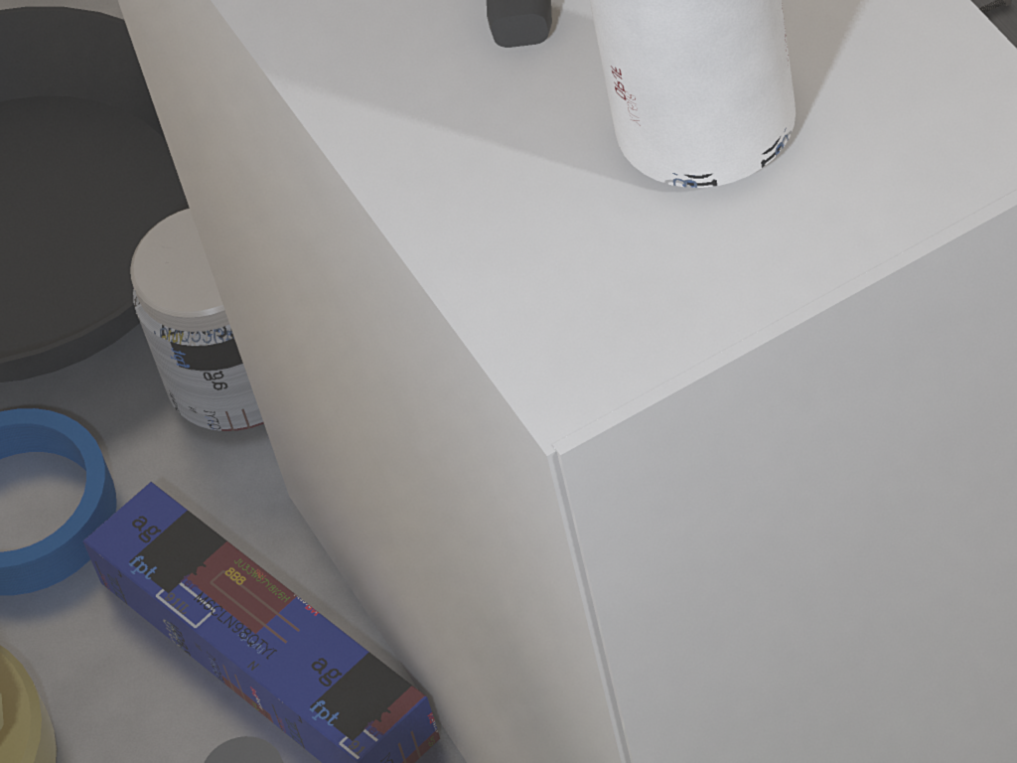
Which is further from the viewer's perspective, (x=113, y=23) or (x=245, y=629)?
(x=113, y=23)

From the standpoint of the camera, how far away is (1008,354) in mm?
1206

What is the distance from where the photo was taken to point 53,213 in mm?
1856

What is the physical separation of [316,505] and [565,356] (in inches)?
20.93

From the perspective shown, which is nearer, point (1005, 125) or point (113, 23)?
point (1005, 125)

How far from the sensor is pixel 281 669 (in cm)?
162.3

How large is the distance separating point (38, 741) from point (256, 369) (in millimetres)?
197

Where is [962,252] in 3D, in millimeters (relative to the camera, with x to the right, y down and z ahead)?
(146, -41, 1152)

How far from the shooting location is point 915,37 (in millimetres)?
1199

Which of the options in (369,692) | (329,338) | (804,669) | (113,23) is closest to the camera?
(804,669)

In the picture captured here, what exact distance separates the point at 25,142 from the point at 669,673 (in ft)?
2.492

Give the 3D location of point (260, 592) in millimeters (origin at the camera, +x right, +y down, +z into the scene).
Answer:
(-114, 97, 1650)

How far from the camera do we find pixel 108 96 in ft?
6.217

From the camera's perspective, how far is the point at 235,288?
154.9cm

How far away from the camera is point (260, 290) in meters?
1.487

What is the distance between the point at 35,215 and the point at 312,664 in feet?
1.166

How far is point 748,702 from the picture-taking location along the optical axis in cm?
127.5
